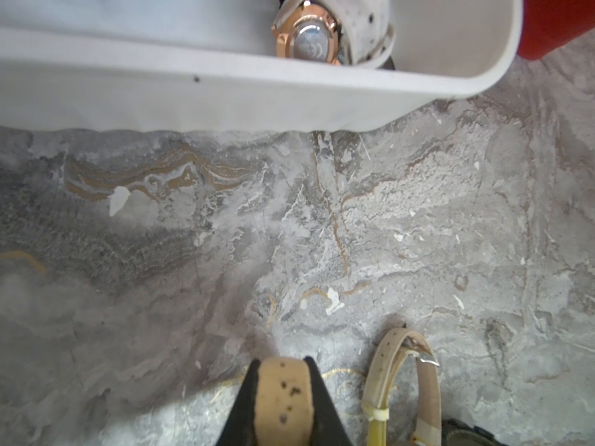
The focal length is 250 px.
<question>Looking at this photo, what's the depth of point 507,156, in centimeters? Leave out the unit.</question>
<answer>21.3</answer>
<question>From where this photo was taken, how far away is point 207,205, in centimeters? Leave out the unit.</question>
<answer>11.9</answer>
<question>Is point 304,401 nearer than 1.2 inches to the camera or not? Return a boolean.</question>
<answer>False</answer>
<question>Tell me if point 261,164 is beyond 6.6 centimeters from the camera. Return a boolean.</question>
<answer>True</answer>
